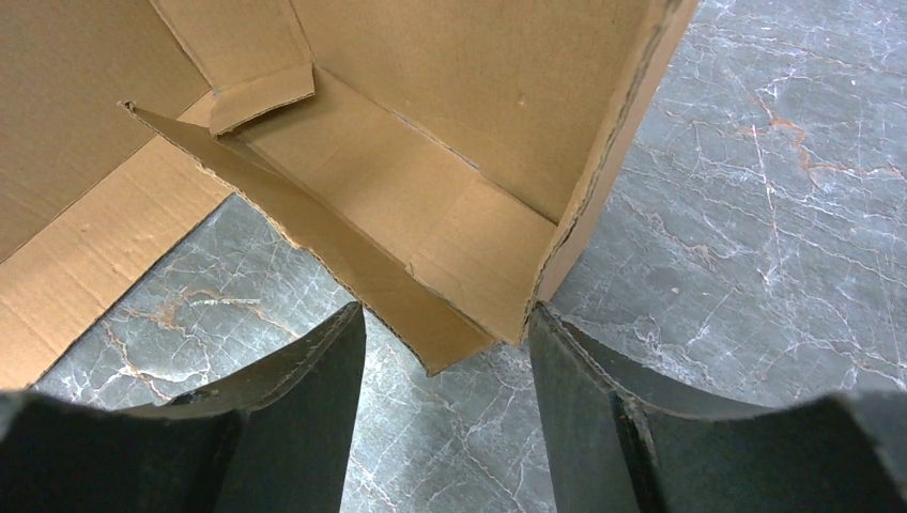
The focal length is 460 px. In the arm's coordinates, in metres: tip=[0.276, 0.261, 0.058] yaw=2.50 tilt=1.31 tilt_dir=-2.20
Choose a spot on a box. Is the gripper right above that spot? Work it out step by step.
Box: at (417, 125)
Spot straight below the gripper: (453, 338)
Offset right in the image: about -0.016 m
Offset up in the image: about 0.105 m
Image right, in the arm's axes = (cos(yaw), sin(yaw)) = (cos(2.50), sin(2.50)) = (-0.801, 0.598)
Image up, in the arm's axes = (-sin(yaw), cos(yaw)) = (-0.598, -0.801)
Move = offset right * image right + offset up * image up = -0.016 * (-0.801, 0.598) + 0.105 * (-0.598, -0.801) = (-0.050, -0.094) m
Target = tip + move = (0.276, 0.261) + (-0.050, -0.094) = (0.226, 0.167) m
Length of the move = sqrt((-0.050)^2 + (-0.094)^2) = 0.106 m
Lined up (within 0.02 m)? 0.106 >= 0.02, so no
